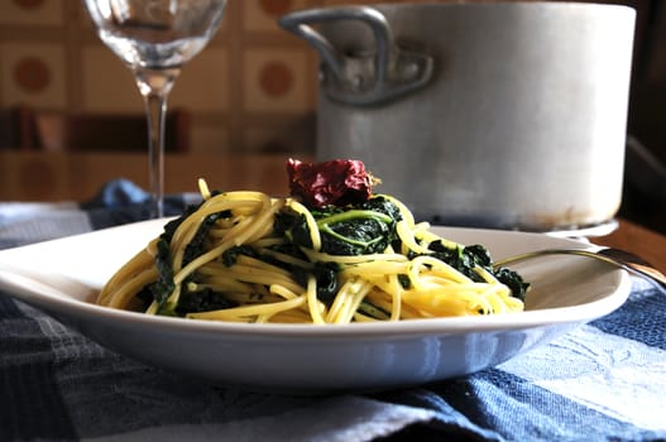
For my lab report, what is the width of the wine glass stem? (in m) 0.009 m wide.
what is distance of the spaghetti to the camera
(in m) Roughly 0.548 m.
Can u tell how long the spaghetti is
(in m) It's 0.159 m long.
